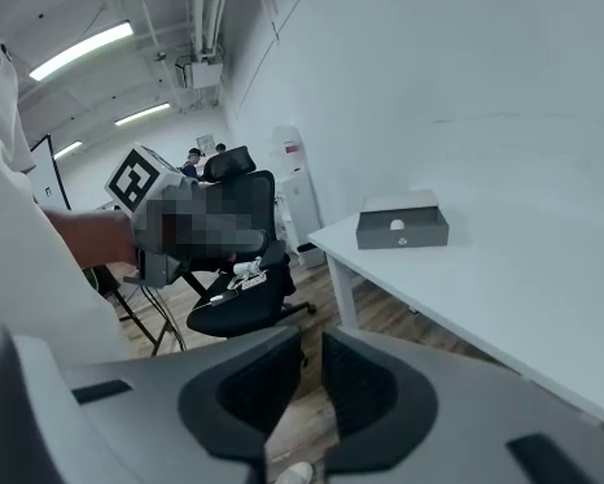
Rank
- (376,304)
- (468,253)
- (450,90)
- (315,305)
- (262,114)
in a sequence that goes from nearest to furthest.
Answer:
(468,253) < (450,90) < (376,304) < (315,305) < (262,114)

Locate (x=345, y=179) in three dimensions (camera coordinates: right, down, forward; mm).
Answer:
(297, -428, 1286)

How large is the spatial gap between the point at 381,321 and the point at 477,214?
861mm

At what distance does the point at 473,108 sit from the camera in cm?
45.3

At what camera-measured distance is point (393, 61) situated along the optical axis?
2.010 ft

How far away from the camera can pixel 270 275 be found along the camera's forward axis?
41.96 inches

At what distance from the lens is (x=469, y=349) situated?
0.758 m

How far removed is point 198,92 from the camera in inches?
128.25

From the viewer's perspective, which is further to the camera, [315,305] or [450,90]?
[315,305]

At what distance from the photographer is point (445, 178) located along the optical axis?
26.59 inches

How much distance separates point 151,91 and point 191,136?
1.349 meters

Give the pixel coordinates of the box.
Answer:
(402, 226)

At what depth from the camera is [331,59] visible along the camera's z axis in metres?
0.891

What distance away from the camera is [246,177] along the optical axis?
1077 millimetres

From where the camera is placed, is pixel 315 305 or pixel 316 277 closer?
pixel 315 305

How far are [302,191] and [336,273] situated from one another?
1189mm

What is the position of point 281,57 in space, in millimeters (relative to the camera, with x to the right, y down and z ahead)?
(-189, -1553, 1274)

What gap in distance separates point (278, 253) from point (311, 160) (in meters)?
1.069
